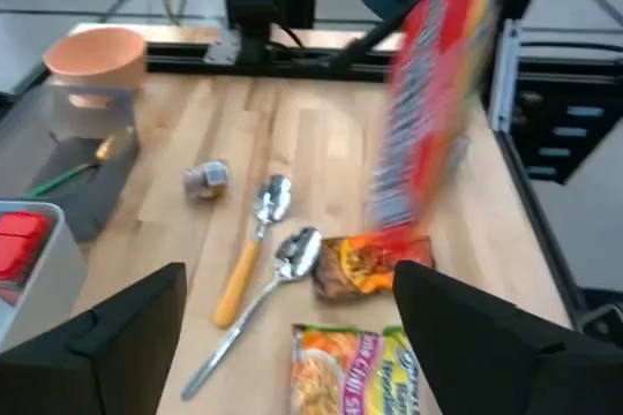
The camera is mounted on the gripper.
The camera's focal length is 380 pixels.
Q: In reach or out of reach: with a 190 mm straight-line reach from the fingertips, is the brown snack bag @ x=358, y=264 within reach? True or false?
A: False
Q: Relative to the red block @ x=6, y=244, is the brown snack bag @ x=358, y=264 on the left or the right in the image?
A: Right
Q: Can you tell me whether moving the gripper 240 mm forward would leave its fingertips short of the red block @ x=6, y=244? True or false?
A: False
